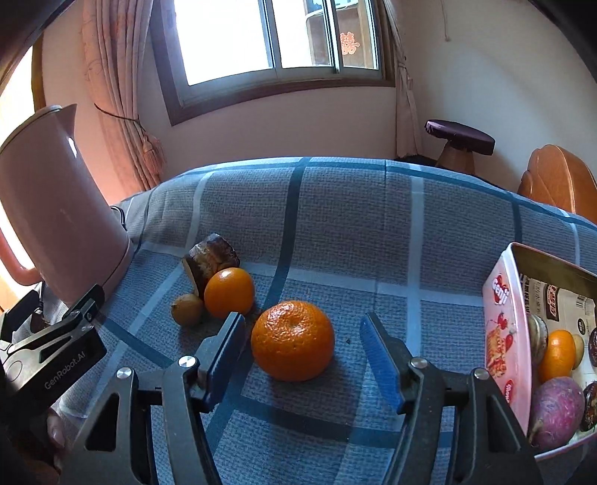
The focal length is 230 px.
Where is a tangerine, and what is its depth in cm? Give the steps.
Location: (293, 334)
Edge pixels: (250, 341), (334, 341)
Size in the image = 334 - 250 = 84 px
Physical size ≈ 4.4 cm
Distance = focal length · physical size / size in the image = 230 · 4.4 / 84 = 12.0 cm
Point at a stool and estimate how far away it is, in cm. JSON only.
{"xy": [465, 140], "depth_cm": 118.5}
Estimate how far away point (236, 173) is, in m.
0.21
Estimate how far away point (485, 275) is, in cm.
14.6
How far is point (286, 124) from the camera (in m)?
1.08
